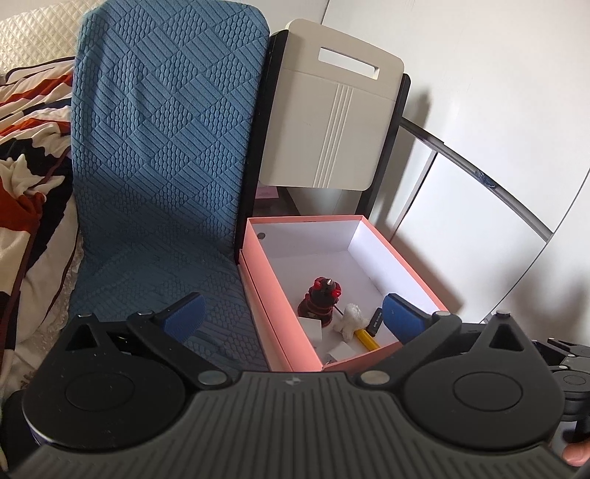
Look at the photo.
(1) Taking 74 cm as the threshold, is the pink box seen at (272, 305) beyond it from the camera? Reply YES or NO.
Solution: NO
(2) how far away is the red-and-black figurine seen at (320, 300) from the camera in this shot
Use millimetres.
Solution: 503 mm
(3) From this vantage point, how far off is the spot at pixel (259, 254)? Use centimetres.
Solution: 50.5 cm
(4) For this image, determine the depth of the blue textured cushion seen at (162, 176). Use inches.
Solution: 19.2 in
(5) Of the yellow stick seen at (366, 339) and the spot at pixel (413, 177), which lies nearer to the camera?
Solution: the yellow stick seen at (366, 339)
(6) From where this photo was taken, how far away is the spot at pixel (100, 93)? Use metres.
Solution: 0.350 m
